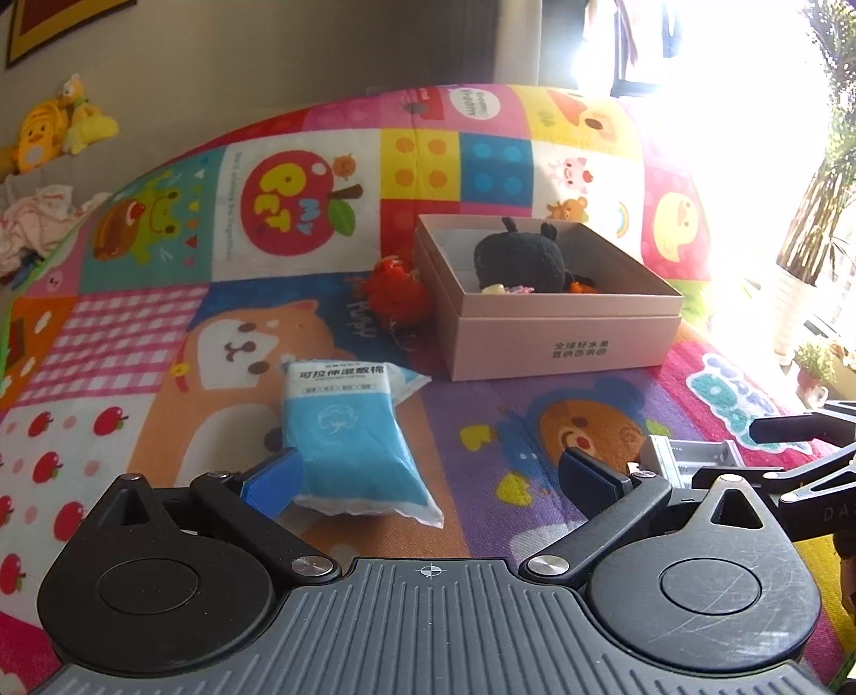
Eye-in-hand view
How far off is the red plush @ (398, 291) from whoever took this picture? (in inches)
Approximately 12.2 in.
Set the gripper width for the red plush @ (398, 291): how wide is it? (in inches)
Looks like 1.7 in.
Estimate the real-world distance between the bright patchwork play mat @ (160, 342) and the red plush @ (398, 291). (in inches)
About 8.8 in, straight-line.
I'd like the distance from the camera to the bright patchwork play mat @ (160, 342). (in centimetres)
Its depth is about 30.4 cm.
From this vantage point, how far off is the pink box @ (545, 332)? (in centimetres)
About 26.6 cm.
